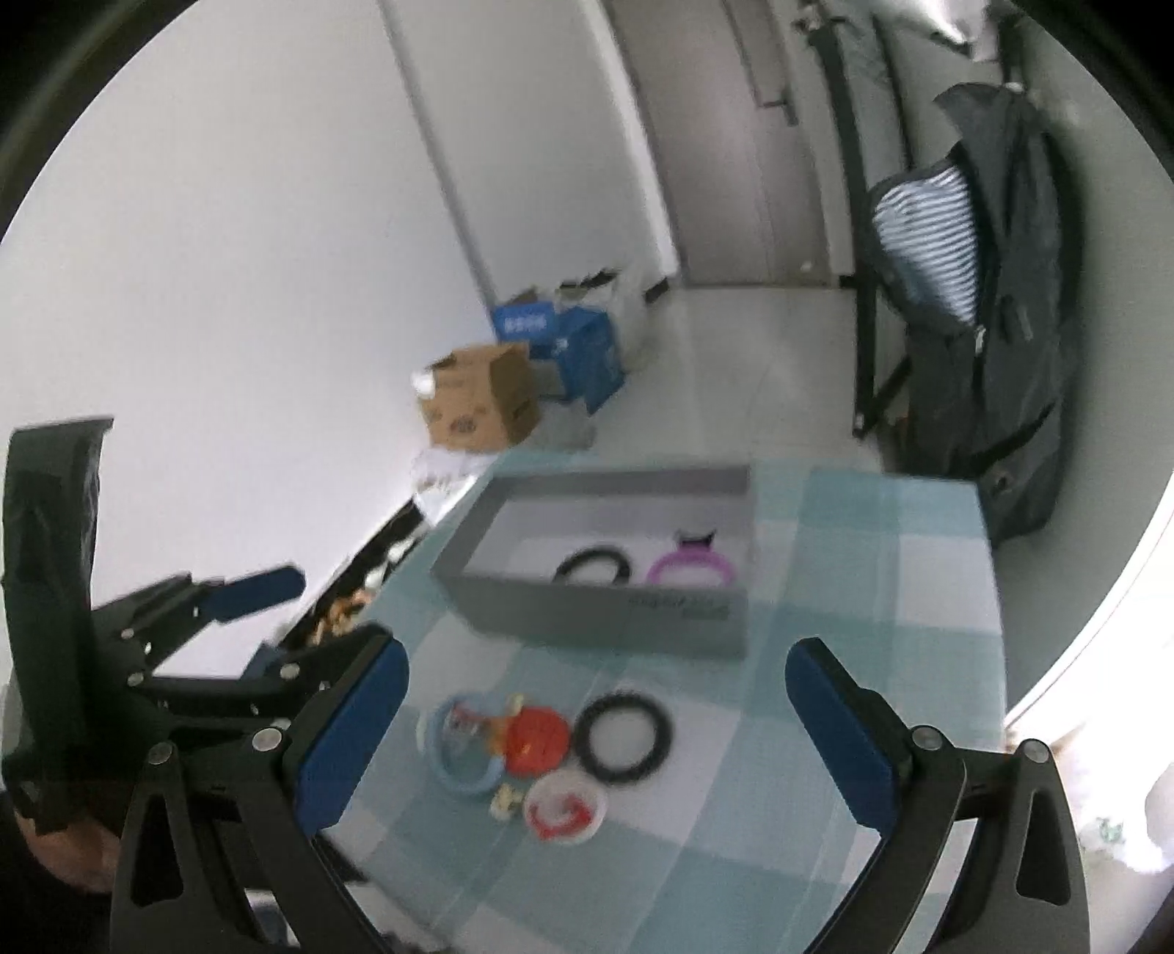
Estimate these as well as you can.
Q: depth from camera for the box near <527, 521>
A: 34.0 centimetres
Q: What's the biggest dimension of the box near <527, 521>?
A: 19.0 centimetres
